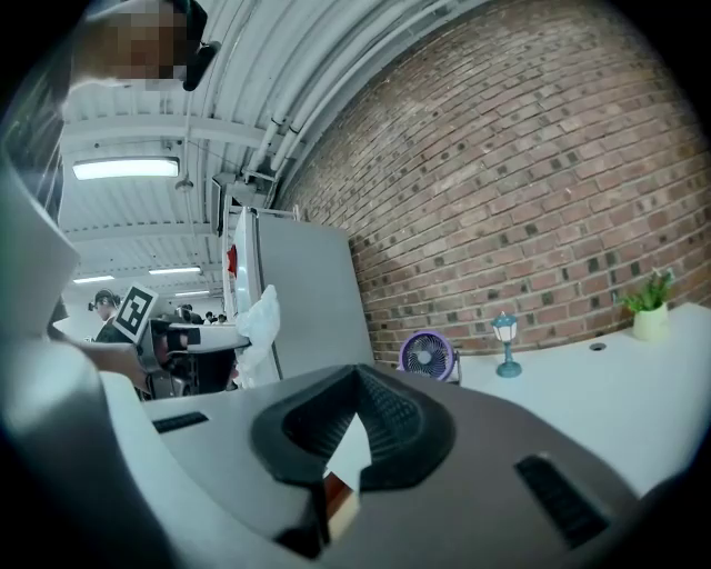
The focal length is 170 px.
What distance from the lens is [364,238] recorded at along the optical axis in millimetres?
929

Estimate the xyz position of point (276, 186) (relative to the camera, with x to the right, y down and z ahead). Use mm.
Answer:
(-878, -1061, 1616)

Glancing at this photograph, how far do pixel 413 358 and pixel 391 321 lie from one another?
396 millimetres

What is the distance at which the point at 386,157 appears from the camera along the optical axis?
76.7cm

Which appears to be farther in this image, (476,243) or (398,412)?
(476,243)

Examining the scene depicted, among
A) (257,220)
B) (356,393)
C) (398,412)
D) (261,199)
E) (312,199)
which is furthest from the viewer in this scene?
(261,199)

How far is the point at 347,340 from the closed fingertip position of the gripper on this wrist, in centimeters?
69.5

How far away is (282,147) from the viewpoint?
1163mm

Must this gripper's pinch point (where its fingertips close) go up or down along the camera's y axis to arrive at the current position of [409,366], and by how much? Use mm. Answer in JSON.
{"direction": "down", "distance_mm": 187}

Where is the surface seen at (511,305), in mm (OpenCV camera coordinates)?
(539, 80, 454)

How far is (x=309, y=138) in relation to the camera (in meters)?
1.312

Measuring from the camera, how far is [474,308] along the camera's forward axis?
55.1cm

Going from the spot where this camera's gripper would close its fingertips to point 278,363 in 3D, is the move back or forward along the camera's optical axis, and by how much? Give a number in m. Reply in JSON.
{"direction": "forward", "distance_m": 0.426}

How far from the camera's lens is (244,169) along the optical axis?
1.559m

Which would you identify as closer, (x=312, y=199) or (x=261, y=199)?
(x=312, y=199)

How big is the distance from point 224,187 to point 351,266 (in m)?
1.863

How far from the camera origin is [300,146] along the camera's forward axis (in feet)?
4.598

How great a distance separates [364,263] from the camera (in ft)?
3.094

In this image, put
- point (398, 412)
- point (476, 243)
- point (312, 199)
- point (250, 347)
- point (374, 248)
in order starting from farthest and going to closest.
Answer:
point (312, 199)
point (374, 248)
point (476, 243)
point (250, 347)
point (398, 412)

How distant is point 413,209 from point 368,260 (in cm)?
36.0

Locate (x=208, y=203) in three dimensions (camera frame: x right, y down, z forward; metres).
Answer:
(-2.215, -1.175, 1.916)

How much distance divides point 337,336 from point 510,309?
694mm

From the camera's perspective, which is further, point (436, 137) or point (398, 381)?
point (436, 137)

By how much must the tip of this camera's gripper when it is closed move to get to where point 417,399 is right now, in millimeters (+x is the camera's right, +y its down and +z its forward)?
(32, -5, -49)

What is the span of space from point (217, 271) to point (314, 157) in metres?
3.903

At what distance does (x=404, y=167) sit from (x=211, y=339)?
3.012 feet

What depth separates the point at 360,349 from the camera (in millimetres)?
803
